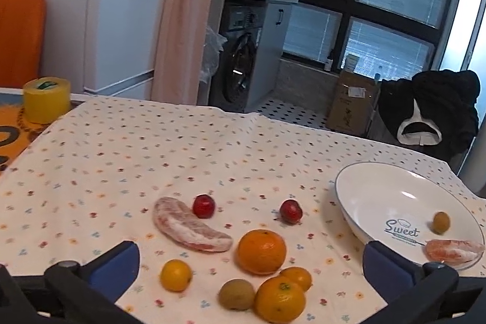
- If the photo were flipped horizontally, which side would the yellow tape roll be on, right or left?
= right
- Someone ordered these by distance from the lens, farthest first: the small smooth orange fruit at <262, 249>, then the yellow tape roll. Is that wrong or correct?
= wrong
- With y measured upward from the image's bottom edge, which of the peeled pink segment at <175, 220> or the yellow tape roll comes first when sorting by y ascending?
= the peeled pink segment
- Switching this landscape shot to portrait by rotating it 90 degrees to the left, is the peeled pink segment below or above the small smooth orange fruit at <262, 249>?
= below
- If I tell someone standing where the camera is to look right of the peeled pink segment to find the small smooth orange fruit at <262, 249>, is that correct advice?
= yes
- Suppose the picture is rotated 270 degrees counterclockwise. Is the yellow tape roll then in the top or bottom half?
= top
